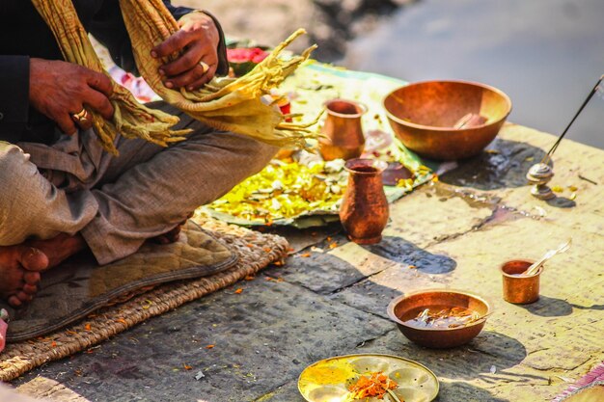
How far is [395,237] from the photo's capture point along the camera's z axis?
28.4 ft

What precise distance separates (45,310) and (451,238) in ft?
7.73

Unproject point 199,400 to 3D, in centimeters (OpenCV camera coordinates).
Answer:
(-34, 67, 608)

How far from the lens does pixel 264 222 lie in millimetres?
8820

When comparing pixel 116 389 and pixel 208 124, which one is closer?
pixel 116 389

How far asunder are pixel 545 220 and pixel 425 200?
2.68 ft

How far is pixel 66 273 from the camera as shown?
729 cm

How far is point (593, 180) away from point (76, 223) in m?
3.43

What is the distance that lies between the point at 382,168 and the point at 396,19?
33.2 feet

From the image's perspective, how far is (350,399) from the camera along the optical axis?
571 cm

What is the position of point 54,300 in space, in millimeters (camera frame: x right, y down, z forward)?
(-959, 385, 7035)

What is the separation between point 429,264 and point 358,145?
82.5 inches

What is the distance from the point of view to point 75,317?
6988 mm

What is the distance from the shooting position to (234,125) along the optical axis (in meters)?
7.26

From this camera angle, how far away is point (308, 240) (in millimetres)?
8664

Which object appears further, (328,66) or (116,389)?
(328,66)

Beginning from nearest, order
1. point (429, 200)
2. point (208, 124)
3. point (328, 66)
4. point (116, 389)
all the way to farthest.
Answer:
1. point (116, 389)
2. point (208, 124)
3. point (429, 200)
4. point (328, 66)

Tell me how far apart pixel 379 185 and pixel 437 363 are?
2080 millimetres

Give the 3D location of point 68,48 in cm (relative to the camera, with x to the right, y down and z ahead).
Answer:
(-88, -57, 682)

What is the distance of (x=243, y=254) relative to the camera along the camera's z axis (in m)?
8.06

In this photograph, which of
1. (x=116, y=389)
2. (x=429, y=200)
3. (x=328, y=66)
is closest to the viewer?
(x=116, y=389)

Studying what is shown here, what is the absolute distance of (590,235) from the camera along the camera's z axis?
840 centimetres

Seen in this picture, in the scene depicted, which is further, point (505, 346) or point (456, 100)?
point (456, 100)
